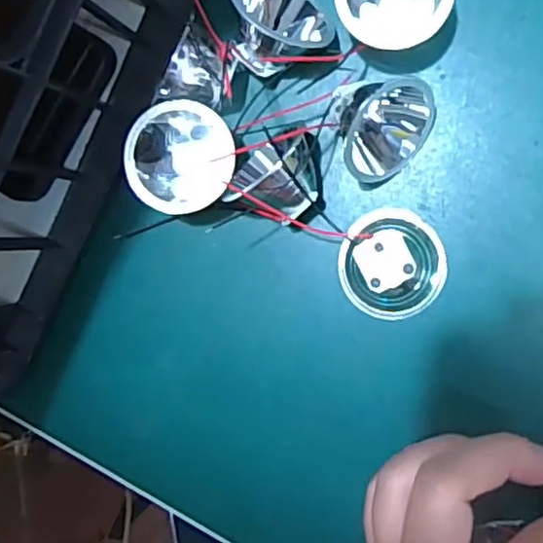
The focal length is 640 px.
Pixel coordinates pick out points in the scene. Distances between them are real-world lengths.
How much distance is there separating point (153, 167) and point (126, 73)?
0.159 ft

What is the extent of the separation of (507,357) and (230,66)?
167mm

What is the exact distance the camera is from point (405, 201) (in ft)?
0.875

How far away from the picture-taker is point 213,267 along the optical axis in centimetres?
29.0

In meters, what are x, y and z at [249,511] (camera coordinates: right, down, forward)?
(-0.009, 0.103, 0.289)

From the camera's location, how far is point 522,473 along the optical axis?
208 mm

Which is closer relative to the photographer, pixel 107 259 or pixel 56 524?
pixel 107 259

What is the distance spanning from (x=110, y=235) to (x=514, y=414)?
19.1 centimetres

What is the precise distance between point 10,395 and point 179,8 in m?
0.188

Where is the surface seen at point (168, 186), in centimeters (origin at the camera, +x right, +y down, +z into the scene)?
(-4.3, -3.6, 27.4)

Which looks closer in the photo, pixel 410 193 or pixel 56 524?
pixel 410 193

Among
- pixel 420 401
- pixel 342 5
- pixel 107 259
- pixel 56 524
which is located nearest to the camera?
pixel 342 5

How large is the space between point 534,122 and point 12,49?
7.74 inches

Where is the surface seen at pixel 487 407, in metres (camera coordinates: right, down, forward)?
(0.090, 0.056, 0.266)

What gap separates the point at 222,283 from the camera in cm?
29.0

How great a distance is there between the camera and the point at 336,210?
276mm

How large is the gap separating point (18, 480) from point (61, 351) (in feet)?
0.978

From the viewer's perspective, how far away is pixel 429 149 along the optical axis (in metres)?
0.264

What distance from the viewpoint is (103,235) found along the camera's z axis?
11.63 inches

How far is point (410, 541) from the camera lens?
21.0 cm

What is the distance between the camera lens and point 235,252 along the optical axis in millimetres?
285

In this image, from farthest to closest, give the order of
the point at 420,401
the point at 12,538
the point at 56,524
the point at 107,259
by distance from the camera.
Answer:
the point at 56,524, the point at 12,538, the point at 107,259, the point at 420,401
